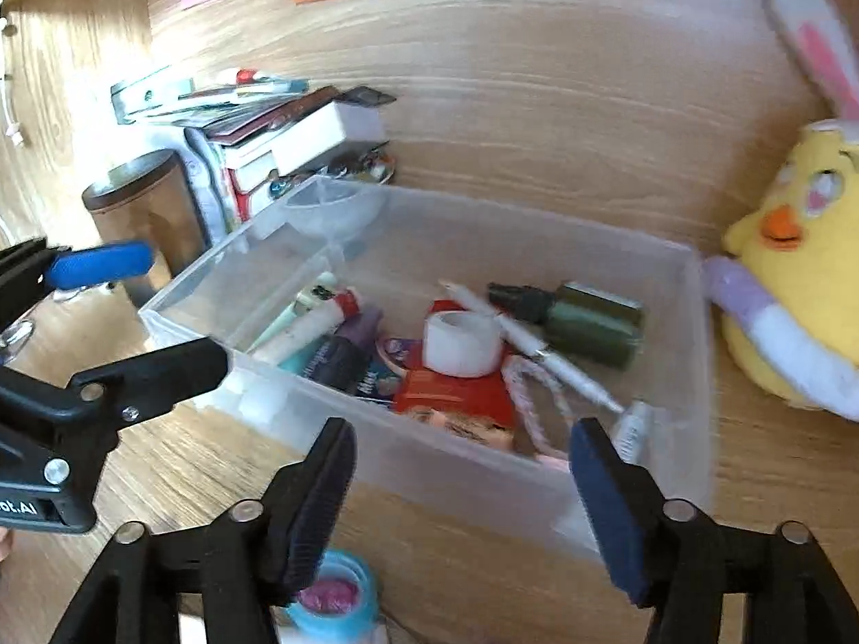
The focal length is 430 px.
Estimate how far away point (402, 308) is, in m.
0.285
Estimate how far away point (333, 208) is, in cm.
29.0
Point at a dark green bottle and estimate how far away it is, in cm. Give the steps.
Location: (591, 323)
Endpoints: (554, 347), (573, 282)
Span in pixels = √((573 − 554)² + (347 − 282)²) = 68 px
Physical span ≈ 3.8 cm
Depth = focal length × physical span ÷ span in pixels = 430 × 3.8 ÷ 68 = 24.0 cm
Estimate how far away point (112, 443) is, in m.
0.080
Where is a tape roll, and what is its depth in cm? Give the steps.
Location: (461, 345)
Endpoints: (424, 340), (502, 348)
Span in pixels = √((502 − 424)² + (348 − 340)²) = 78 px
Physical span ≈ 4.0 cm
Depth = focal length × physical span ÷ span in pixels = 430 × 4.0 ÷ 78 = 22.1 cm
